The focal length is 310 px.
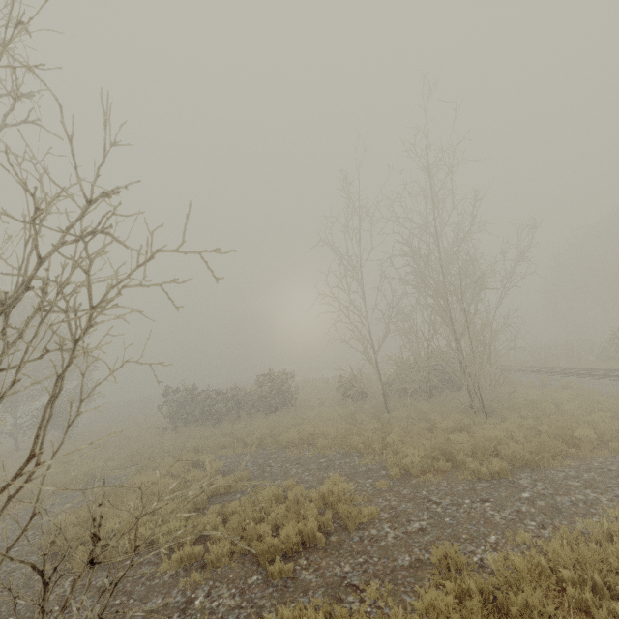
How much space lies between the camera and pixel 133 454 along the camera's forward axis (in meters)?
17.1

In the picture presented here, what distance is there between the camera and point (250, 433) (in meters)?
17.5

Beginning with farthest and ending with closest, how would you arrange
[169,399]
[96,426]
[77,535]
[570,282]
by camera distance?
[570,282], [96,426], [169,399], [77,535]

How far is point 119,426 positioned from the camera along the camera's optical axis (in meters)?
28.8

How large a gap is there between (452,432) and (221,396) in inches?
649

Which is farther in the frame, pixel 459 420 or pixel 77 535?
pixel 459 420

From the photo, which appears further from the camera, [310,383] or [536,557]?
[310,383]

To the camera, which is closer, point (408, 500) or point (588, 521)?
point (588, 521)

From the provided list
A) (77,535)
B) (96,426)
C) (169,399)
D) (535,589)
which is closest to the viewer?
(535,589)

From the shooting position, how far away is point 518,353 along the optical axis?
31.8 m

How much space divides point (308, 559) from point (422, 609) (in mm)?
2929

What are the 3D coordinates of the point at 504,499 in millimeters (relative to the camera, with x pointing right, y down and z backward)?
(4900, 4778, -7781)

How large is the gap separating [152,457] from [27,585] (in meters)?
10.3

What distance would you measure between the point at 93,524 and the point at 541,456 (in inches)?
448

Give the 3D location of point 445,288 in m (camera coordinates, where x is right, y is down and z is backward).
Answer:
(6.65, -1.02, -15.14)

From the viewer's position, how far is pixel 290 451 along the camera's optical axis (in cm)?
1461

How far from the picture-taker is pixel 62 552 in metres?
8.52

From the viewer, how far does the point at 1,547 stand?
9.41 metres

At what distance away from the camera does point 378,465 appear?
11227 mm

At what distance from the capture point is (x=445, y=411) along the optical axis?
1570 centimetres
